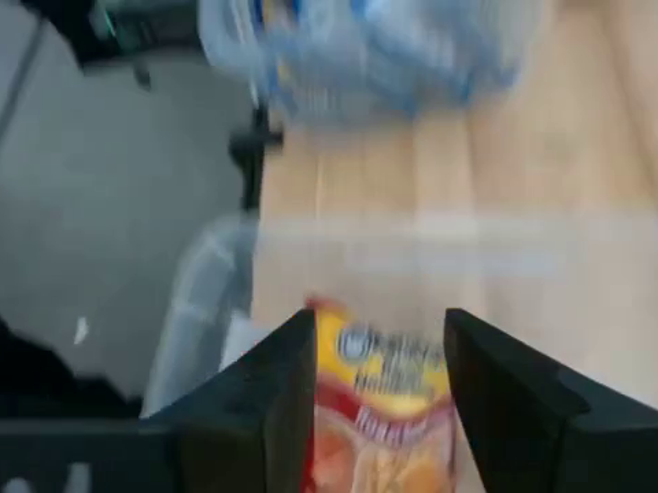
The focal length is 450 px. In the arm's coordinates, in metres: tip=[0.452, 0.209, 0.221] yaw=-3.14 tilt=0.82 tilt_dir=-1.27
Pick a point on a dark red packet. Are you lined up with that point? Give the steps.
Dark red packet: at (380, 410)
Going straight down, the gripper lands at: (441, 388)
Gap right in the image ≈ -0.031 m
Gap up in the image ≈ -0.011 m
Image right, in the arm's axes = (cos(yaw), sin(yaw)) = (cos(-3.14), sin(-3.14)) = (-1.000, -0.002)
Image up, in the arm's axes = (-sin(yaw), cos(yaw)) = (0.002, -1.000)
Move = gap right × image right + gap up × image up = -0.031 × (-1.000, -0.002) + (-0.011) × (0.002, -1.000) = (0.031, 0.011) m
Goal = tip + move = (0.452, 0.209) + (0.031, 0.011) = (0.483, 0.220) m
Distance to move = √(0.031² + 0.011²) = 0.033 m
Lined up (within 0.02 m)? 0.033 ≥ 0.02, so no
